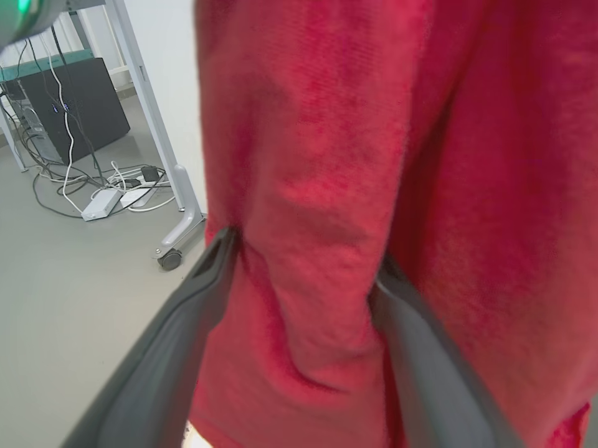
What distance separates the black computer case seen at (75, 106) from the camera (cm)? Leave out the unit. 158.5
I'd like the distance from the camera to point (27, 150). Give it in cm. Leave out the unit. 163.8
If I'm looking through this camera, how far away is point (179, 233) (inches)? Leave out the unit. 34.9
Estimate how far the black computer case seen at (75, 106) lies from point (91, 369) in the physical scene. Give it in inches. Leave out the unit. 60.1
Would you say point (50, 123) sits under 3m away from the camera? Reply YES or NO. YES.
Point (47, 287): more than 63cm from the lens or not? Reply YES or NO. YES.
